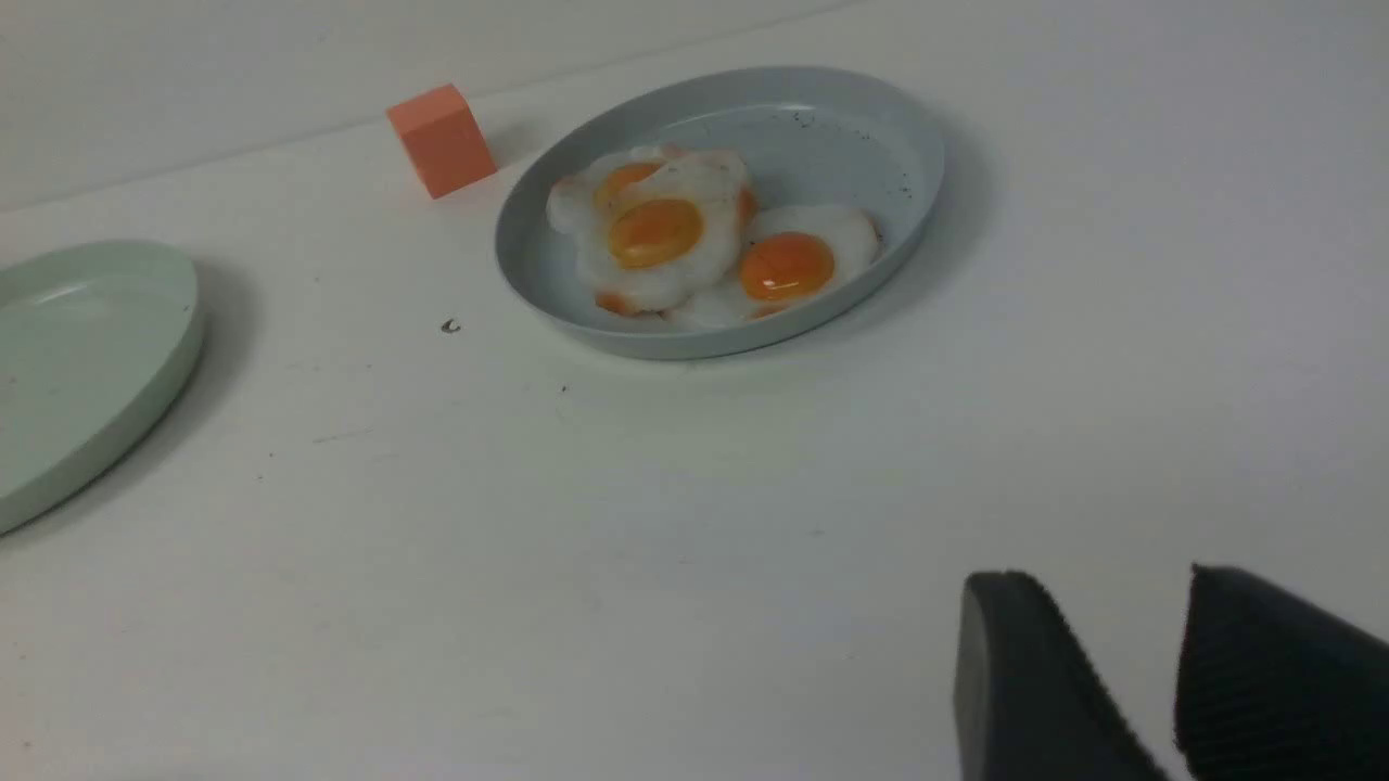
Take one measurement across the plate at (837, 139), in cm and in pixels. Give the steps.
Physical size ≈ 18.5 cm
Edge pixels: (502, 274), (944, 153)
Size in the image = √((944 − 502)² + (274 − 153)²) = 458 px
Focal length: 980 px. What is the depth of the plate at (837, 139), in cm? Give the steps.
Depth = focal length × physical size / size in the image = 980 × 18.5 / 458 = 39.6 cm
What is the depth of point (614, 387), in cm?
35.9
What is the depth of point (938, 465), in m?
0.300
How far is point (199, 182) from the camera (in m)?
0.560
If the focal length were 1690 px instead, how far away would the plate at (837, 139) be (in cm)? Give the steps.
Depth = focal length × physical size / size in the image = 1690 × 18.5 / 458 = 68.3 cm
